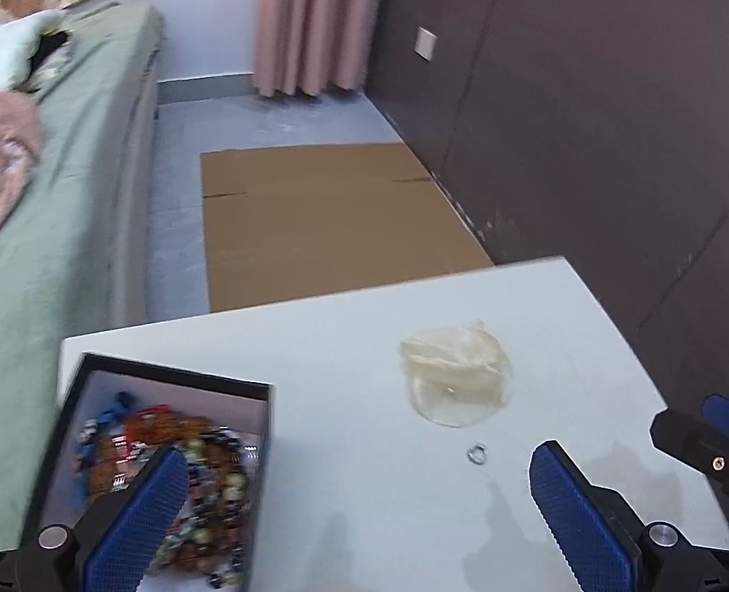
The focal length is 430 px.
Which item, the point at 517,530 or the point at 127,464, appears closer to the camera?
the point at 127,464

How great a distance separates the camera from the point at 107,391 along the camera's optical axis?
0.20 meters

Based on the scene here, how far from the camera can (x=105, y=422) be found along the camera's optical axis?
0.19 metres

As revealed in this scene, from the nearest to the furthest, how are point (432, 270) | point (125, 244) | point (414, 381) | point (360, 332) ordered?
point (414, 381), point (360, 332), point (125, 244), point (432, 270)

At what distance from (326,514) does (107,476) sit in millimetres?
120

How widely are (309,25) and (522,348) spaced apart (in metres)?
1.44

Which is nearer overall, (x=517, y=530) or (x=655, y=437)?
(x=655, y=437)

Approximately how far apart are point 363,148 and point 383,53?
44.9 cm

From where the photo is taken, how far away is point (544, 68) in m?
0.78

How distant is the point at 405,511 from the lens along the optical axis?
0.731 ft

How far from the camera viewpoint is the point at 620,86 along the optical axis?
24.25 inches

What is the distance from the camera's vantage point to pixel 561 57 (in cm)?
72.7

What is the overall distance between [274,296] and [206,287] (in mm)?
150

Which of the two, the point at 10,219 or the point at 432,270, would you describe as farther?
the point at 432,270

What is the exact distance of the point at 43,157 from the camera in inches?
15.94

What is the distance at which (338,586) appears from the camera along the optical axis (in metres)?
0.19

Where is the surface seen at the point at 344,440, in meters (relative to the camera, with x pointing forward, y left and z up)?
(0.247, 0.012, -0.086)

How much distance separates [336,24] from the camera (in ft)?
4.49

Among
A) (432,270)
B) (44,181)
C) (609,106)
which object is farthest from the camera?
(432,270)

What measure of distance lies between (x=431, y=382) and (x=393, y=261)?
763mm

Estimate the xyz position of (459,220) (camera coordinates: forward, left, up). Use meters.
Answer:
(1.181, -0.267, 0.216)

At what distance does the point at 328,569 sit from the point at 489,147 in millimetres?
1033

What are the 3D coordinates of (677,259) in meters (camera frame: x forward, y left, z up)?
(0.577, -0.520, 0.070)
